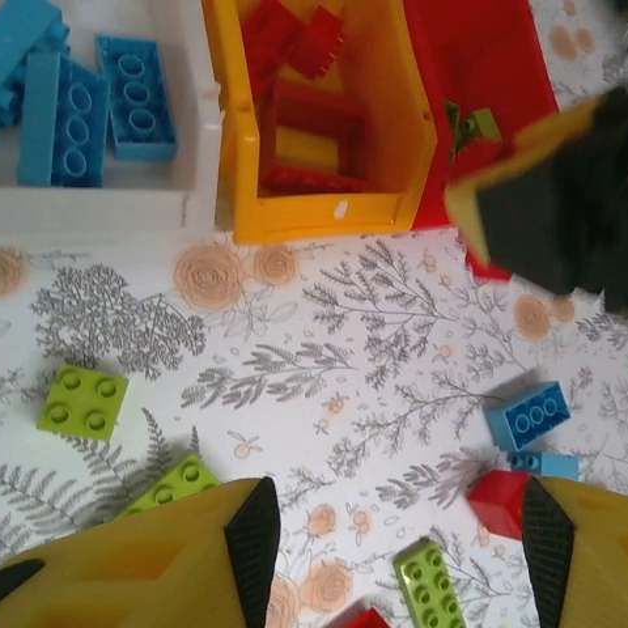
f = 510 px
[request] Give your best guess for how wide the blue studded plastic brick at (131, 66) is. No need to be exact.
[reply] 3 centimeters
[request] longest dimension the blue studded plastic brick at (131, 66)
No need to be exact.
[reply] 7 centimeters
